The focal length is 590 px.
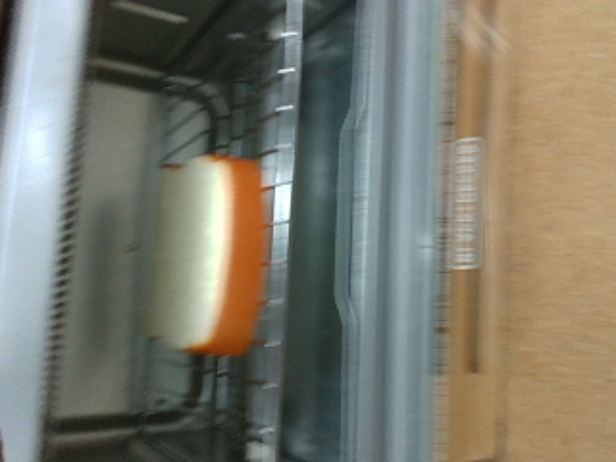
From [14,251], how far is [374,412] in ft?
0.56

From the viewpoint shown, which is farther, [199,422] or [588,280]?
[199,422]

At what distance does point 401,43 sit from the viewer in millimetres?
305

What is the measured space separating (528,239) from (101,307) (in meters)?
0.31

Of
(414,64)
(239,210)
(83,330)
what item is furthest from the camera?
(83,330)

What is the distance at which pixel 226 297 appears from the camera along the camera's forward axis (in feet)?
0.88

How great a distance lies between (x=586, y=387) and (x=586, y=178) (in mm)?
99

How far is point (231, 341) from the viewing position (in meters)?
0.28

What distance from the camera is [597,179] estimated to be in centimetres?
28.1

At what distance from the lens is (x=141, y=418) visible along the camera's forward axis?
0.45 metres

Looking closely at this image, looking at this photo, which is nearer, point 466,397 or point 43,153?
point 43,153

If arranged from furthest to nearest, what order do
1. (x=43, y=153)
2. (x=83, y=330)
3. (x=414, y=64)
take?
(x=83, y=330)
(x=414, y=64)
(x=43, y=153)

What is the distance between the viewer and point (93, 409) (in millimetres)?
437

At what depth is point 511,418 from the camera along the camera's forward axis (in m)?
0.31

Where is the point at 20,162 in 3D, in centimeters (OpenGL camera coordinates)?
(-11.9, 2.7, -23.8)

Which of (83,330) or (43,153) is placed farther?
(83,330)

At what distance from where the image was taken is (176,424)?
1.475 ft

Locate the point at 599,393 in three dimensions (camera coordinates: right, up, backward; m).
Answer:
(0.127, -0.074, -0.268)

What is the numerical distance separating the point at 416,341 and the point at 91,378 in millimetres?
275

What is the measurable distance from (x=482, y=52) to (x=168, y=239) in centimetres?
20.3

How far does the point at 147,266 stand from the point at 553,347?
30.5 centimetres

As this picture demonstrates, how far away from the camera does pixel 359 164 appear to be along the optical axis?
0.30 meters

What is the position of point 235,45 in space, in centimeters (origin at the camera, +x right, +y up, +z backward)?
(-5.6, 12.7, -40.6)
